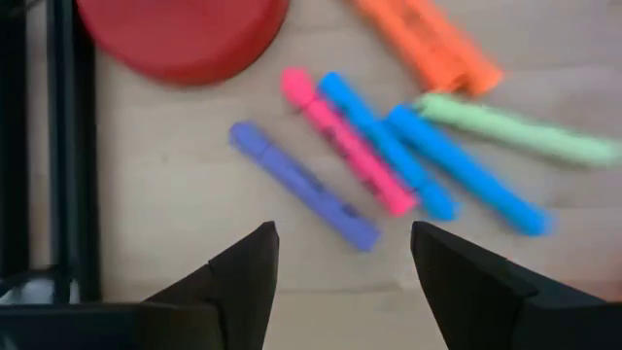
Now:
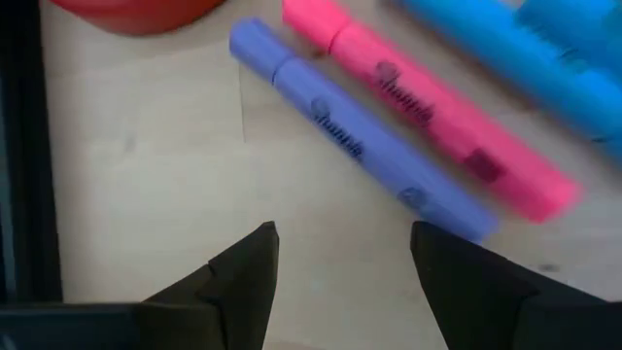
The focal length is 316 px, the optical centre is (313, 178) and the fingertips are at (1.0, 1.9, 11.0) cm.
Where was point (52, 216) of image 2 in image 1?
[97, 210]
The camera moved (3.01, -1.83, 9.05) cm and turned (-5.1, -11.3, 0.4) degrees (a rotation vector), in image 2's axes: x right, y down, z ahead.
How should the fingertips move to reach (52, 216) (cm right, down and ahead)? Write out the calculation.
In image 1: (97, 210)
Lens distortion: small
Corrected for the turn = (97, 210) rotated by (5.1, 11.3, -0.4) degrees = (179, 181)
Shift in x = 179 - 52 = 127 px
Pixels from centre = 179 - 313 = -134 px
Depth = (focal length * move right - pixels from centre * move ahead) / shift = (316 * 3.01 - (-134) * 9.05) / 127 = (951.16 - (-1212.7)) / 127 = 2163.86 / 127 = 17.0 cm
Right of the camera ≈ -14.2 cm
Down from the camera ≈ 2.1 cm
Offset = (right, down, depth) - fingertips = (-14.2, 2.1, 17.0) - (1.0, 1.9, 11.0) = (-15.2, 0.2, 6.0) cm
Is that point where the fingertips would close? no
